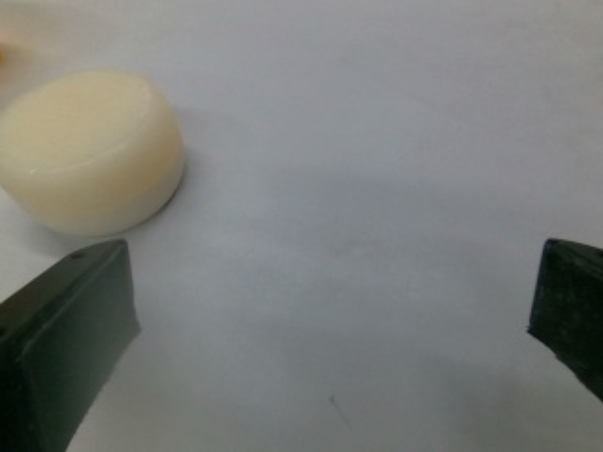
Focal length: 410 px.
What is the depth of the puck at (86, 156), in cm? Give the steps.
True size: about 6.3 cm
Edges: (4, 189), (175, 121)
Apparent size = sqrt((175 - 4)^2 + (189 - 121)^2) = 184 px
Distance = focal length * true size / apparent size = 410 * 6.3 / 184 = 14.0 cm
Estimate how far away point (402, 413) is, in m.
0.118
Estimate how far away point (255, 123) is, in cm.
19.2
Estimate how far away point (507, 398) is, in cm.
11.9
